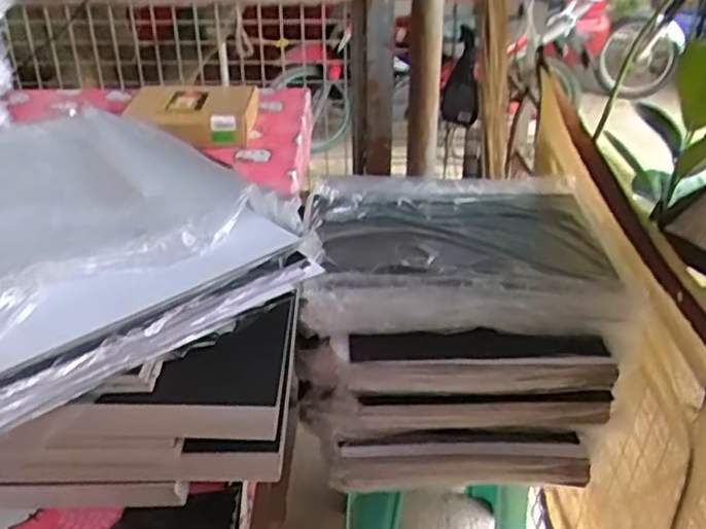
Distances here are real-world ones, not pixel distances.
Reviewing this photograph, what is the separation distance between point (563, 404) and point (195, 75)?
1.440m

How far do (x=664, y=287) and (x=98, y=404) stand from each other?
79.3 cm

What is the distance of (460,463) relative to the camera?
1121mm

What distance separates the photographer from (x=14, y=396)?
54.5cm

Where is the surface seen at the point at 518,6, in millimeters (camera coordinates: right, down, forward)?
(470, -733, 1981)

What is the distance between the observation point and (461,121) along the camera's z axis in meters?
2.096

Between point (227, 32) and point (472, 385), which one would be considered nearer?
point (472, 385)

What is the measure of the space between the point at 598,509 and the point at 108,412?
1.078 meters

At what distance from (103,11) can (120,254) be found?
1.468 meters

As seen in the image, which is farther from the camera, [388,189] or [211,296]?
[388,189]

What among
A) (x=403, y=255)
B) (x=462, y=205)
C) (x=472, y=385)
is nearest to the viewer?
(x=472, y=385)

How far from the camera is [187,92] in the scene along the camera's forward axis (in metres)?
1.648

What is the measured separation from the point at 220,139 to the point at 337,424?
74.5cm

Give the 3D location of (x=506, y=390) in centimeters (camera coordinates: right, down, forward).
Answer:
(23.4, 19.1, 105.9)

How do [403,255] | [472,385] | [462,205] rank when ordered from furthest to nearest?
[462,205], [403,255], [472,385]

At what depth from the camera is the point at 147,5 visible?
6.192 ft

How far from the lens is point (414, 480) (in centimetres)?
112.4

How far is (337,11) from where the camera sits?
1.878 meters

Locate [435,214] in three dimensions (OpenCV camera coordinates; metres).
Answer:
(0.162, -0.098, 1.363)

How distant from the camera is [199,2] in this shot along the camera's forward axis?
74.36 inches

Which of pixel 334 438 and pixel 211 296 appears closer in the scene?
pixel 211 296

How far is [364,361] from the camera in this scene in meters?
1.013

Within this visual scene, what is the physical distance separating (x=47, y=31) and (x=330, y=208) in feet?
3.572
